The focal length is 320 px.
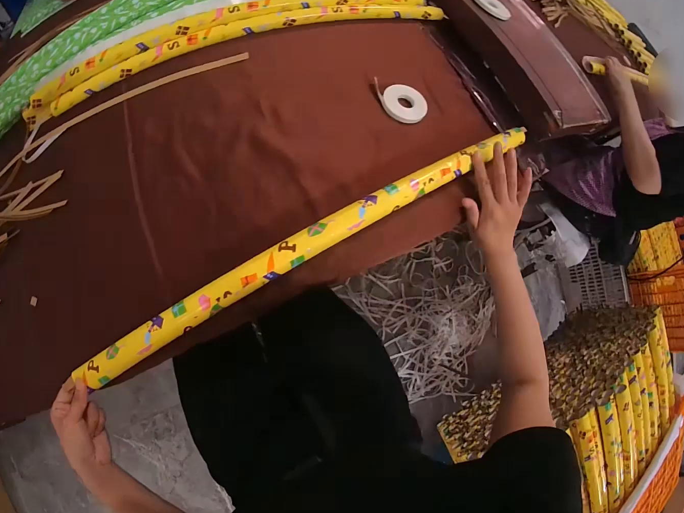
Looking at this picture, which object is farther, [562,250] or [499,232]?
[562,250]

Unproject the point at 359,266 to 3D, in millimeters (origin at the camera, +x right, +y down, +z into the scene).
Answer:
(20, 12, 367)

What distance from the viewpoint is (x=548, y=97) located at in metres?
0.385

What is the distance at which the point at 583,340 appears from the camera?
64.7 cm

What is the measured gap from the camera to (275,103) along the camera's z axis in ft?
1.210

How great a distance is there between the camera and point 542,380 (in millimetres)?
320

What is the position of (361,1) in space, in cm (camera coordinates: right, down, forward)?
(3.7, -44.0, 40.6)

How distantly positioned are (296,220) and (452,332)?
967 millimetres

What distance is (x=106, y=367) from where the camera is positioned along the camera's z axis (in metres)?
0.253

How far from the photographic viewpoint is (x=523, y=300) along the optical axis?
0.376 metres

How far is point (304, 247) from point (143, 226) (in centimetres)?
19.2

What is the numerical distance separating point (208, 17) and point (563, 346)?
106.9cm

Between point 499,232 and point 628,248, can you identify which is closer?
point 499,232

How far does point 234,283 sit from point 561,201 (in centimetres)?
91.0

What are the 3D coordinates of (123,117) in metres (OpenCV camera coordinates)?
(-0.301, -0.201, 0.330)

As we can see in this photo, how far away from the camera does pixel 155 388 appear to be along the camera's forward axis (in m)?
0.921

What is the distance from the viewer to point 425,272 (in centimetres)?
119.6

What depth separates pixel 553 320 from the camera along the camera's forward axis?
127.7 cm

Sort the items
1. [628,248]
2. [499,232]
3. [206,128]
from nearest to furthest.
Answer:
[206,128], [499,232], [628,248]

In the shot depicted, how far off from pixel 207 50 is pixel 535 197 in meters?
0.938

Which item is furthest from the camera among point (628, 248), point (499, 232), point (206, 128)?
point (628, 248)

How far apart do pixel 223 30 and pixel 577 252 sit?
3.363 ft
